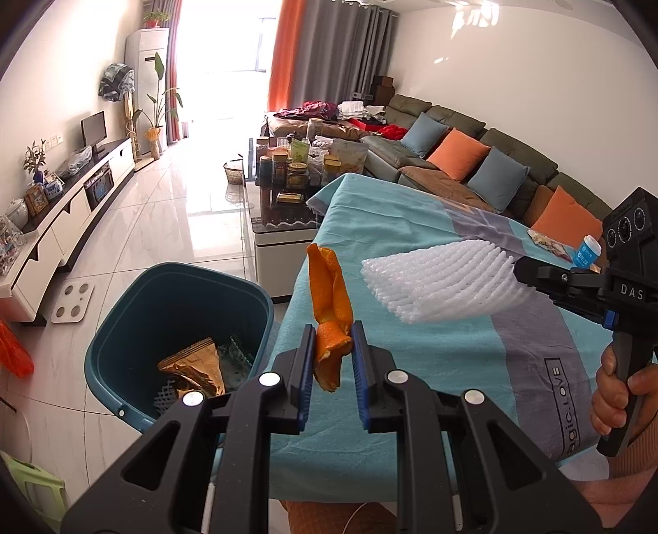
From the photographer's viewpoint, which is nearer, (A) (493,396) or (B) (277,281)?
(A) (493,396)

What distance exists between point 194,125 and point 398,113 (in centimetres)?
289.8

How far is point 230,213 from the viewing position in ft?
5.134

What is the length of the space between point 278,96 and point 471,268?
354.8cm

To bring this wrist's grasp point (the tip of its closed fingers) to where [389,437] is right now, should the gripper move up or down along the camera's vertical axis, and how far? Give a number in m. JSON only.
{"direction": "down", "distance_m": 0.074}

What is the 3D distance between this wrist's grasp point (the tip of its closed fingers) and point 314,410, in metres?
0.058

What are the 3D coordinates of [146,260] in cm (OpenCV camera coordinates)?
(-103.6, -2.6, 113.3)

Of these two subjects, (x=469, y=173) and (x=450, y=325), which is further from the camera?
(x=469, y=173)

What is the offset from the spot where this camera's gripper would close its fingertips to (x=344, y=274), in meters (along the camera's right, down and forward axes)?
(0.011, -0.026, 0.106)

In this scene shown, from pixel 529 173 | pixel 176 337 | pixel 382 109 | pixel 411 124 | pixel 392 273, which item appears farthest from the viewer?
pixel 382 109

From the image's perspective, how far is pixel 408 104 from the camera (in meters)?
2.279

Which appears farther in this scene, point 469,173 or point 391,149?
point 391,149

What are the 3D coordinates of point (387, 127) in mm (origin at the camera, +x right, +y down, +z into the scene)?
(554, -1400, 2261)

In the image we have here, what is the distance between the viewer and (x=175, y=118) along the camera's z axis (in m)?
2.372

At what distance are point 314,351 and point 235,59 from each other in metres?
4.073

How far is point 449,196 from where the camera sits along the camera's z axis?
1313mm

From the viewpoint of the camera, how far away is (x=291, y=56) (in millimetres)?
2395

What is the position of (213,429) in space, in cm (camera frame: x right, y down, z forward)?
(-3.8, 5.3, 6.2)

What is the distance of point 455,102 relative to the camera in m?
1.927

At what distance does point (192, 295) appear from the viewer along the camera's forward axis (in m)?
0.285

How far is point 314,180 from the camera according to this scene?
1026 millimetres

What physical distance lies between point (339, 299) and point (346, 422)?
0.082 metres

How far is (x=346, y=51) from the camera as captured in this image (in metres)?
2.512

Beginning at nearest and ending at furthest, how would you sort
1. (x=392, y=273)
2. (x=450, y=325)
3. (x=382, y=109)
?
(x=392, y=273) → (x=450, y=325) → (x=382, y=109)

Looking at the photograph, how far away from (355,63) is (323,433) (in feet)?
12.682

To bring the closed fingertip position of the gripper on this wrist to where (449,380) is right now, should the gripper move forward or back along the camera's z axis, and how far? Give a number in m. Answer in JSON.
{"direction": "forward", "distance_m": 0.036}

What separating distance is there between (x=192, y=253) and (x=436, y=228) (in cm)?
128.6
